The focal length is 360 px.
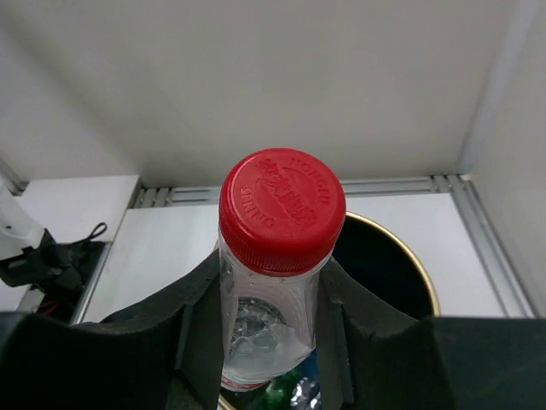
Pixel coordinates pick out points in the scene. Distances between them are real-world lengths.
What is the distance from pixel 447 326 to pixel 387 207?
719mm

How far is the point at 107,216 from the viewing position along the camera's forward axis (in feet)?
2.51

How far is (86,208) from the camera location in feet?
2.58

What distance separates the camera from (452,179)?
761 millimetres

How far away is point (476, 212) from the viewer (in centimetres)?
69.2

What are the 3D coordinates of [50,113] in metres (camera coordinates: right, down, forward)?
(-0.447, -0.184, 0.722)

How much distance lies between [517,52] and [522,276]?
0.38m

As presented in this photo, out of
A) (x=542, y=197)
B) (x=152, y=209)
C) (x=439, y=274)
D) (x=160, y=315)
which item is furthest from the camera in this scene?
(x=152, y=209)

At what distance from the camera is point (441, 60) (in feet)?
2.00

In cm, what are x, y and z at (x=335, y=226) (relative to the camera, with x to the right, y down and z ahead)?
(1.6, 0.5, 9.0)

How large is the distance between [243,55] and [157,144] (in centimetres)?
28.1

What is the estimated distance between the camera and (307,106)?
0.69 m

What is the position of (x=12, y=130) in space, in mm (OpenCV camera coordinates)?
(-546, -156, 758)

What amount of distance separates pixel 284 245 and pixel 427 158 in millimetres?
769

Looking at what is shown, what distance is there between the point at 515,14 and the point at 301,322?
66.1cm

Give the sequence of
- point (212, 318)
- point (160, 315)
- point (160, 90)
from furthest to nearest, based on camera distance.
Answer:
point (160, 90) > point (212, 318) > point (160, 315)

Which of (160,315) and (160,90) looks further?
(160,90)

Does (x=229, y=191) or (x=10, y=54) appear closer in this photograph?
(x=229, y=191)

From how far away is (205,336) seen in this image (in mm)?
95

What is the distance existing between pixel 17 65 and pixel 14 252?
0.35m

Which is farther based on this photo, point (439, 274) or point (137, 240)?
point (137, 240)

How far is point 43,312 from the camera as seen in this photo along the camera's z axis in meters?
0.62

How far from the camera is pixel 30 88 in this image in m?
0.68
